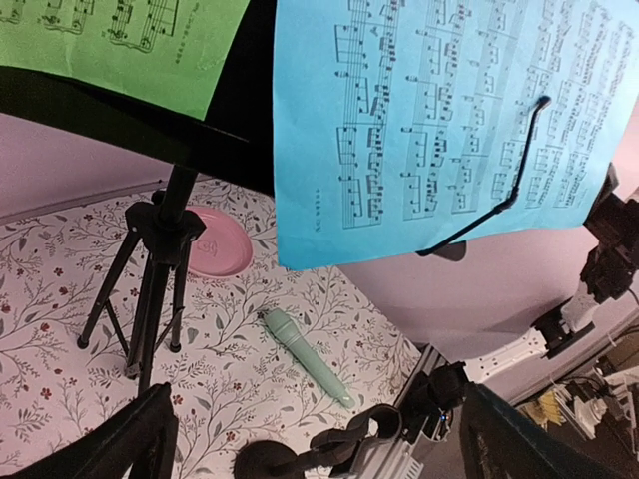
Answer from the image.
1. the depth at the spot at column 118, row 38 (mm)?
120 mm
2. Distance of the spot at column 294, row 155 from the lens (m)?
0.160 m
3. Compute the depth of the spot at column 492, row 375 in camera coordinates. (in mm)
565 mm
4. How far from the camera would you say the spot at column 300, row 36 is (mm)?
137 mm
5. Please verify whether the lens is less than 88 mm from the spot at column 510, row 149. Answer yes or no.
no
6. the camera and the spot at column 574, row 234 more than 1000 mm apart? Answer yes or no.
no
